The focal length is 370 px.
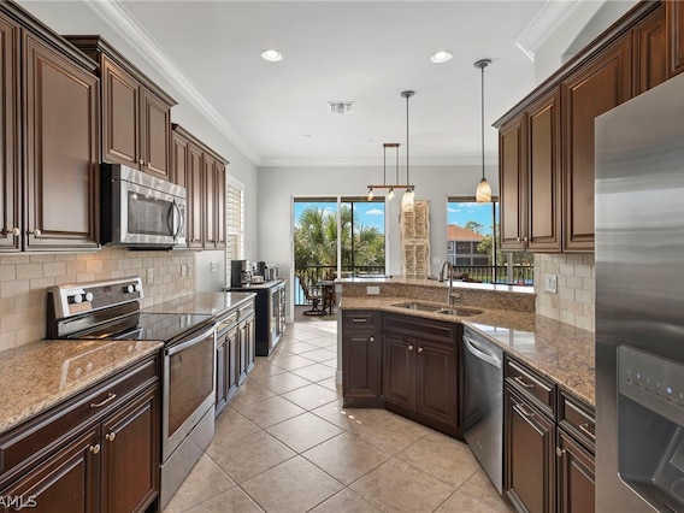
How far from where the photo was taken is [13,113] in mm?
1440

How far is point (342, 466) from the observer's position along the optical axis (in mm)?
2460

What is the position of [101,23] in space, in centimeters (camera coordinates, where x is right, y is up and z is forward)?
(-161, 156, 247)

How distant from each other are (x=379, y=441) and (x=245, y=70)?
11.1 ft

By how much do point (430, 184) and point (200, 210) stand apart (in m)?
4.70

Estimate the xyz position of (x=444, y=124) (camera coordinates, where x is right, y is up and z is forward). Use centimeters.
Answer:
(140, 179, 508)

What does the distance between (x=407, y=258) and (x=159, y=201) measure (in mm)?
5043

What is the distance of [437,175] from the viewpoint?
275 inches

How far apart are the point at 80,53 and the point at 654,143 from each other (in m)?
2.29

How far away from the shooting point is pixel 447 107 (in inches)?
175

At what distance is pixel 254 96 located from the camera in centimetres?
407

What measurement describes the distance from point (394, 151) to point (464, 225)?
6.84 ft

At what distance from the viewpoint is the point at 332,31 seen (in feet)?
9.23

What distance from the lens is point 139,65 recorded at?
296 cm

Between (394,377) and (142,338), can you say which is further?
(394,377)

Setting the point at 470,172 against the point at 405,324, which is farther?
the point at 470,172

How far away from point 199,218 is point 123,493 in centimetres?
227

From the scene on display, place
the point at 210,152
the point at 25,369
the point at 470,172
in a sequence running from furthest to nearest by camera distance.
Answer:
the point at 470,172, the point at 210,152, the point at 25,369

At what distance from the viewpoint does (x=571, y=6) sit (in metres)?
2.43

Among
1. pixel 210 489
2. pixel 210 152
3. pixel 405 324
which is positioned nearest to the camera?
pixel 210 489

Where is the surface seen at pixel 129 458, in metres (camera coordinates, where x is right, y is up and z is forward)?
(-0.98, -0.93, 1.71)

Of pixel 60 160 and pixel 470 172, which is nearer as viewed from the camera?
pixel 60 160

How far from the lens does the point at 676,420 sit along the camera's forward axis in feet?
2.62
